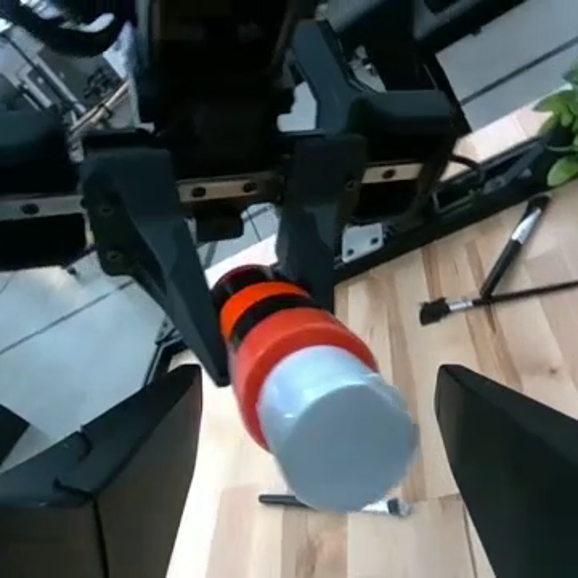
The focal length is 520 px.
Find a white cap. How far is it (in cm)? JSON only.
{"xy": [336, 419], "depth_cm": 9.1}
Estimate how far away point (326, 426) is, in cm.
9.1
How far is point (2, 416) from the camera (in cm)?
292.1
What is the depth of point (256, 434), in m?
0.107
